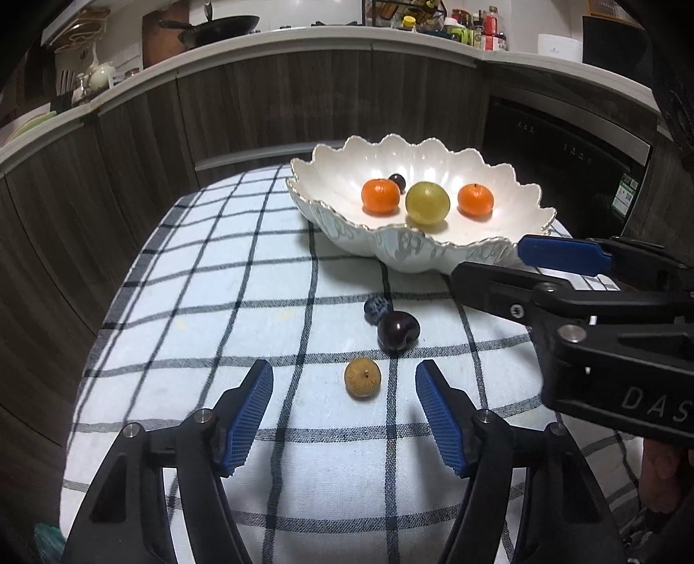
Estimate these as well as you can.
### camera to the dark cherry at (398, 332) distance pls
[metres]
about 0.164 m

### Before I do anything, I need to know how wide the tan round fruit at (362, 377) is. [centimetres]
about 2.1 cm

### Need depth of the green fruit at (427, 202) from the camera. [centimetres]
about 24.3 cm

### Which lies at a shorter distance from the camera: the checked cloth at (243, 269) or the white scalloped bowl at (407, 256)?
the white scalloped bowl

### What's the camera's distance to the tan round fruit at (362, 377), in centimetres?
about 14.1 cm

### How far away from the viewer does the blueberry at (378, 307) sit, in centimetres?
about 18.7 cm

